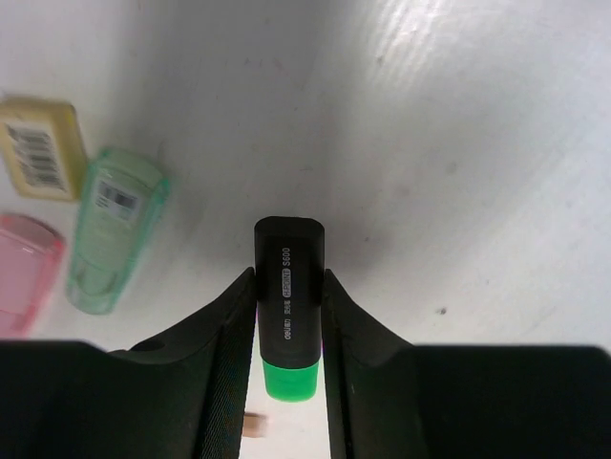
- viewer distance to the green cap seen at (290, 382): 15.8 centimetres
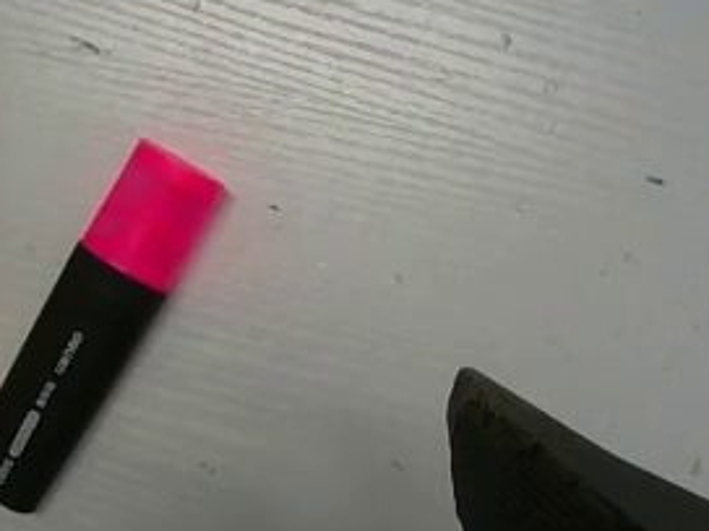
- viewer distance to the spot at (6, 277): 27.3 centimetres
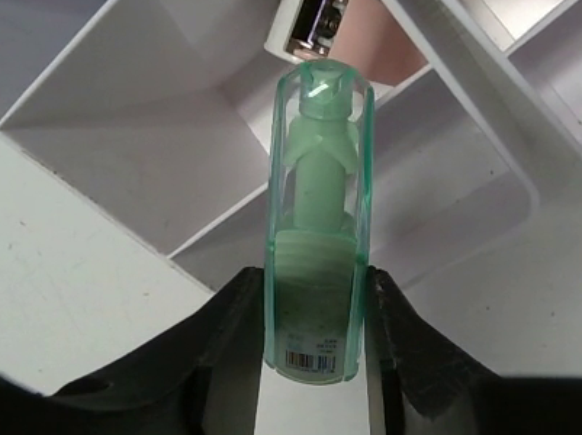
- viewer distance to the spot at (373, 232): 23.6 centimetres
